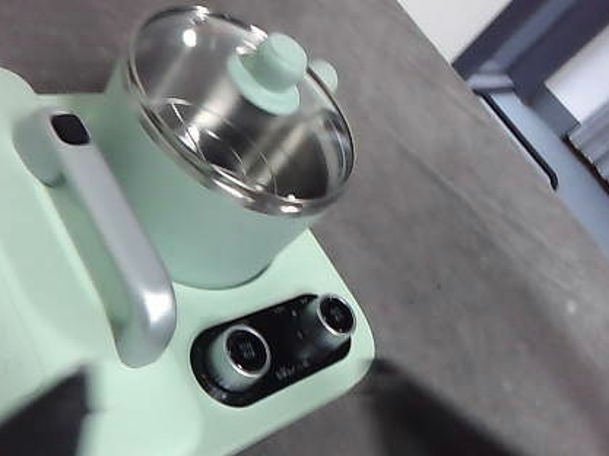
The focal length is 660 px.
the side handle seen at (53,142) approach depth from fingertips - 8.7 inches
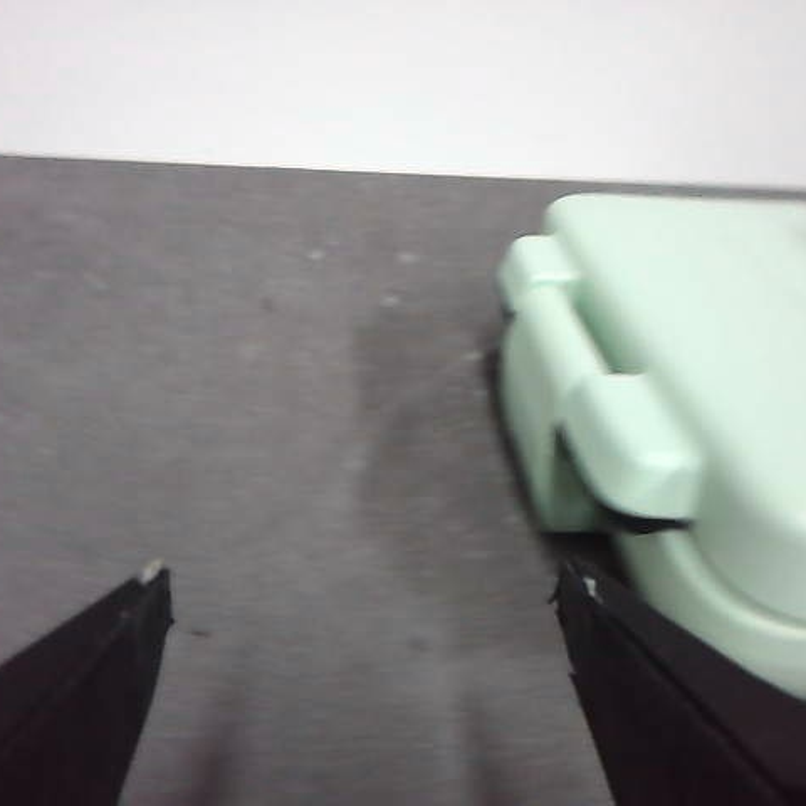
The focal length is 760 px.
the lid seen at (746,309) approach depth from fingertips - 6.8 inches
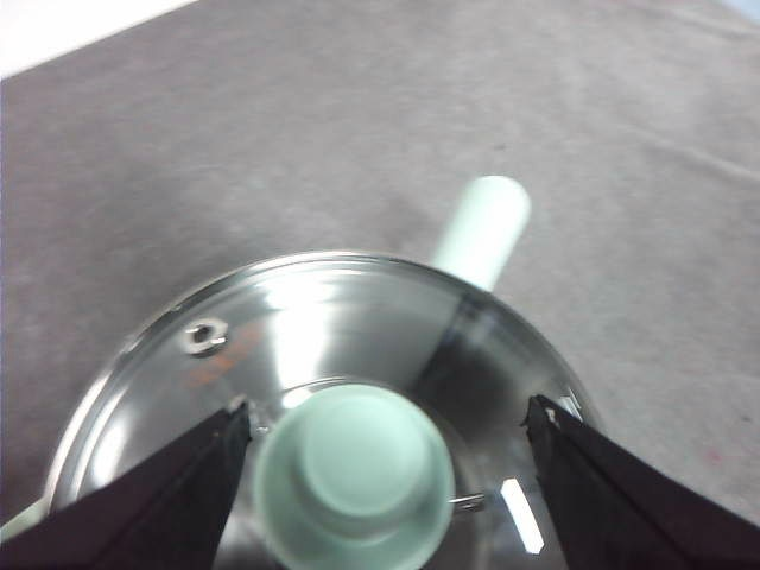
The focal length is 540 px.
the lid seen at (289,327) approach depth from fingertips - 2.2 inches
